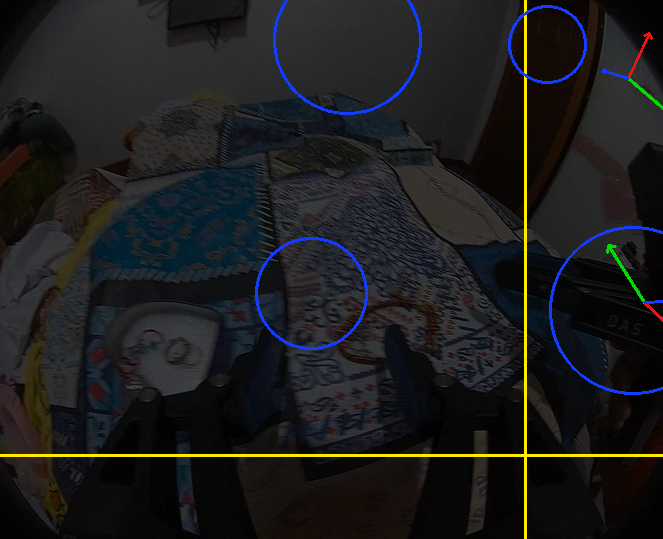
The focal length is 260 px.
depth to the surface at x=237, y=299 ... 21 cm
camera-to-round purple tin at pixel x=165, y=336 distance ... 15 cm
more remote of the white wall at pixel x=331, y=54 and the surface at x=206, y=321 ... the white wall at pixel x=331, y=54
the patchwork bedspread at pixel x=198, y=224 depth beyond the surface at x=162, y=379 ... 12 cm
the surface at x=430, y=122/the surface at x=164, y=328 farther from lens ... the surface at x=430, y=122
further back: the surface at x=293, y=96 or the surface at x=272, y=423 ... the surface at x=293, y=96
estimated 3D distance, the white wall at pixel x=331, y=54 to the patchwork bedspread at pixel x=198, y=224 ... 140 cm
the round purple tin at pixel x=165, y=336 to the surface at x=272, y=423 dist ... 10 cm
